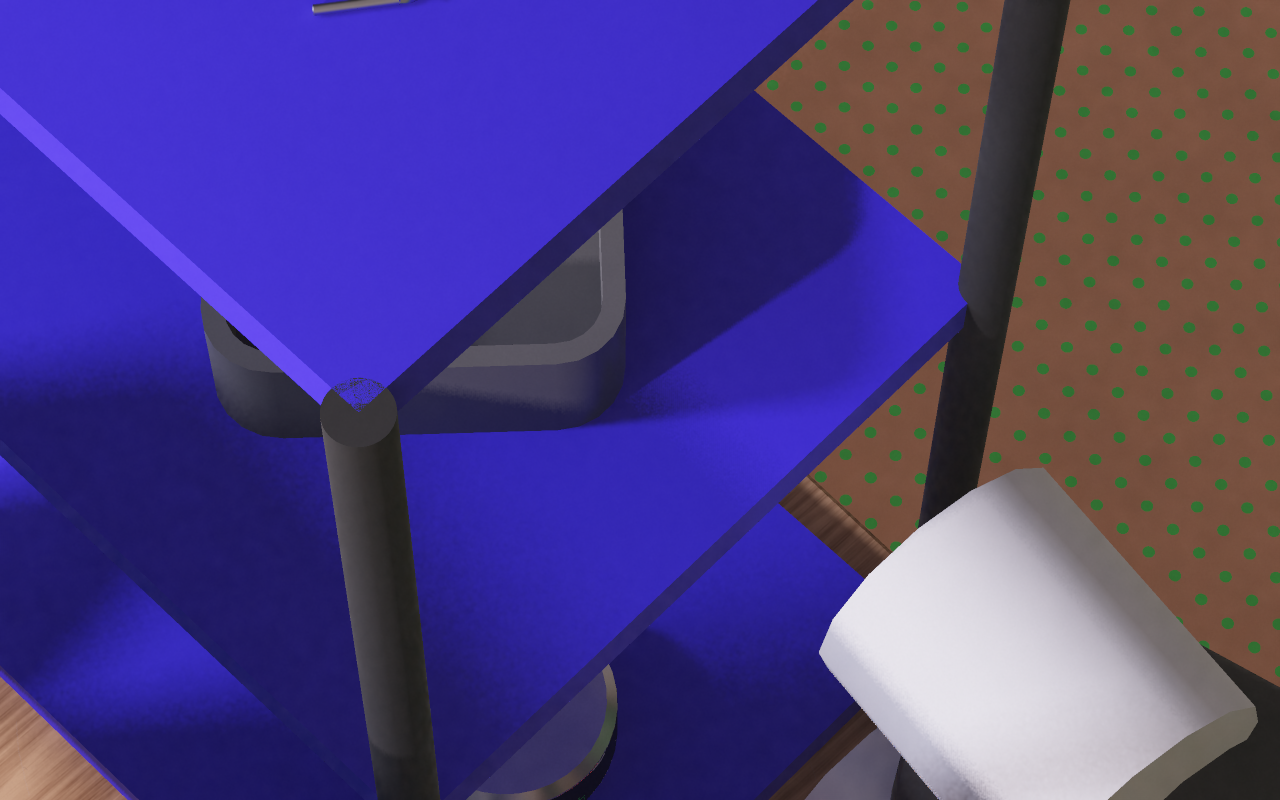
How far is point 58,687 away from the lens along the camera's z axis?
160.1cm

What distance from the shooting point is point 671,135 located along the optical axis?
1031 millimetres

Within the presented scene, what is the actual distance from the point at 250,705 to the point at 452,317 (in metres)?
0.618

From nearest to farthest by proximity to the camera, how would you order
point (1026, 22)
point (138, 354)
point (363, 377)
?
point (363, 377), point (1026, 22), point (138, 354)

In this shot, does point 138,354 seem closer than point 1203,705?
No

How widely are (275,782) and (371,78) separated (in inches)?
23.60

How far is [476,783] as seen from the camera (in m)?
1.283

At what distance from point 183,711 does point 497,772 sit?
13.4 cm

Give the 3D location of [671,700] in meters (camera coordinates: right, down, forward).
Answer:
(0.012, 0.117, 1.601)

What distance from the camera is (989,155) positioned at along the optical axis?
125.5 cm

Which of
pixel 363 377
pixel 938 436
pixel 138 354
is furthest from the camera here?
pixel 938 436

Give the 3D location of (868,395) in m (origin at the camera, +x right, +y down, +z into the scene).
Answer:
(0.074, -0.001, 1.328)

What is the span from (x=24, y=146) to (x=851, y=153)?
1305 millimetres

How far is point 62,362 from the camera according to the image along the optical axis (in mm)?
1332

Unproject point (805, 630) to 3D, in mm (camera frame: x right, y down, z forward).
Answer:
(65, 91, 1614)

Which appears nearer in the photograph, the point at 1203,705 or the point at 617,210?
the point at 617,210

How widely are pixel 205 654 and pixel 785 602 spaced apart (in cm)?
22.9

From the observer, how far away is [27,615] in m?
1.615

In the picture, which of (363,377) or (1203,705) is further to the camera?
(1203,705)

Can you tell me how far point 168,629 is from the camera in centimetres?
161.2

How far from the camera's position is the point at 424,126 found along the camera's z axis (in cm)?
103.0

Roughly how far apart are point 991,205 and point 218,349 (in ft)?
0.806

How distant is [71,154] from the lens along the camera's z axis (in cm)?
102.7
